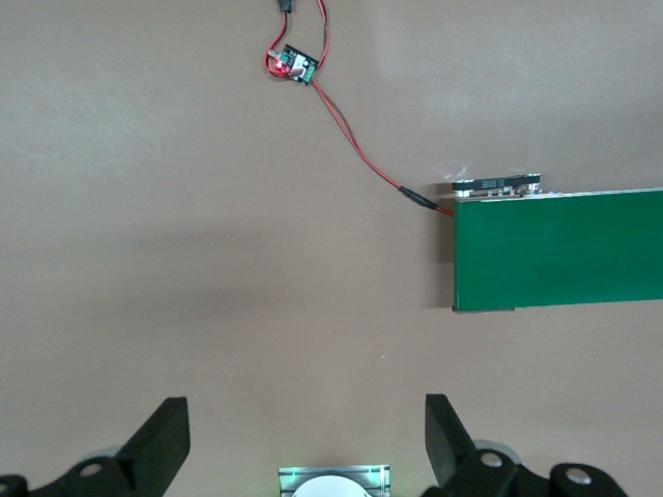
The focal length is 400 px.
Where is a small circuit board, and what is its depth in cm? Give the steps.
Position in the image: (293, 59)
Endpoints: (278, 55), (313, 74)
Size in the image = sqrt((313 - 278)^2 + (74 - 55)^2) = 40 px
True size ≈ 5.2 cm
Distance from the camera = focal length * true size / size in the image = 400 * 5.2 / 40 = 52.0 cm
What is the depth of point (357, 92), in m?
0.543
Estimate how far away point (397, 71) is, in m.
0.534
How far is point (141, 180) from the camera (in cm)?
57.9
